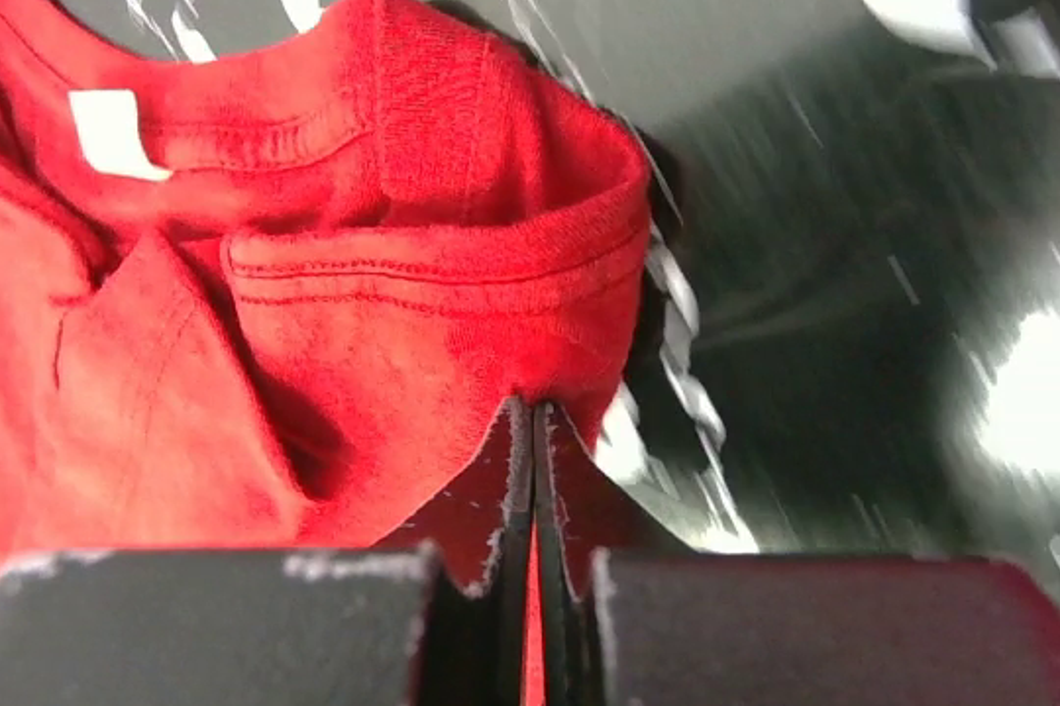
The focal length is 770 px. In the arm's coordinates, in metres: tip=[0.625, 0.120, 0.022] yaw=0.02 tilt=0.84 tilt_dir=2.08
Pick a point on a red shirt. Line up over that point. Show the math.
Red shirt: at (256, 350)
Spot straight below the gripper: (547, 412)
Error right in the picture ≈ -0.060 m
Error up in the picture ≈ 0.011 m
Picture right, in the arm's axes = (cos(yaw), sin(yaw)) = (cos(0.02), sin(0.02)) = (1.000, 0.020)
Picture up, in the arm's axes = (-sin(yaw), cos(yaw)) = (-0.020, 1.000)
Move = error right · picture right + error up · picture up = -0.060 · (1.000, 0.020) + 0.011 · (-0.020, 1.000) = (-0.060, 0.010) m
Goal = tip + move = (0.625, 0.120) + (-0.060, 0.010) = (0.565, 0.130) m
Distance to move = √((-0.060)² + 0.010²) = 0.061 m
Lined up already (within 0.02 m)? 0.061 ≥ 0.02, so no
